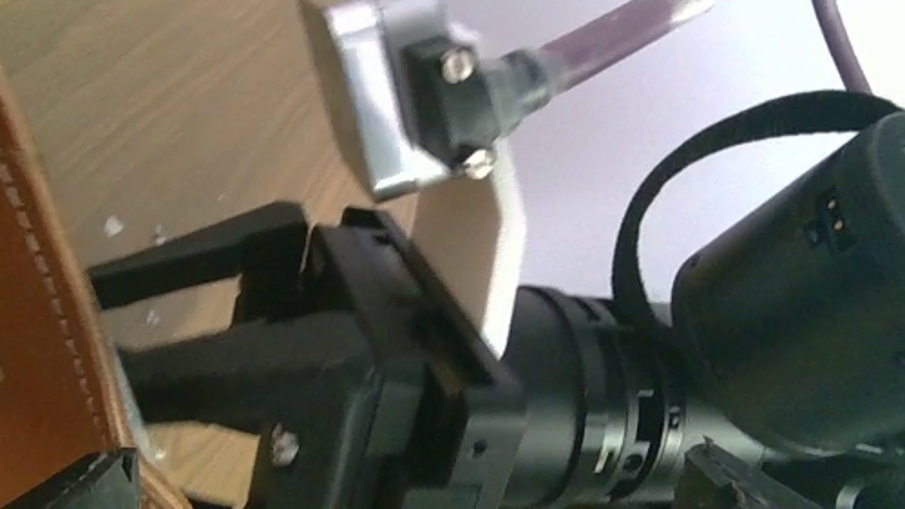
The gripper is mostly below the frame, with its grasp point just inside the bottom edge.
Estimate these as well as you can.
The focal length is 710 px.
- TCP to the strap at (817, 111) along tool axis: 8.1 cm
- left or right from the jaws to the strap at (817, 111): right
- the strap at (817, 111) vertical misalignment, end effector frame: 3.0 cm up
